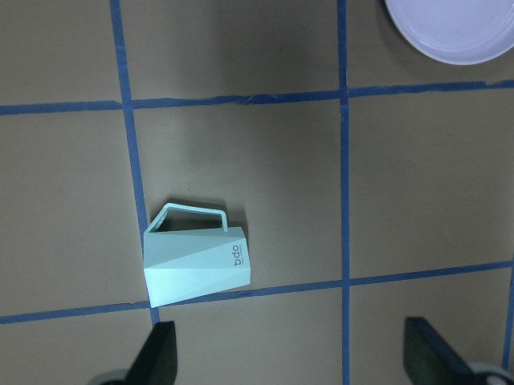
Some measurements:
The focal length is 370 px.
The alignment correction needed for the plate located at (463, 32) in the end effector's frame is 22 cm right and 21 cm up.
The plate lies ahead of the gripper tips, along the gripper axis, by 29 cm.
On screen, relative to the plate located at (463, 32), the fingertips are lower.
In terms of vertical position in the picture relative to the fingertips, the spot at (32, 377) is further down.
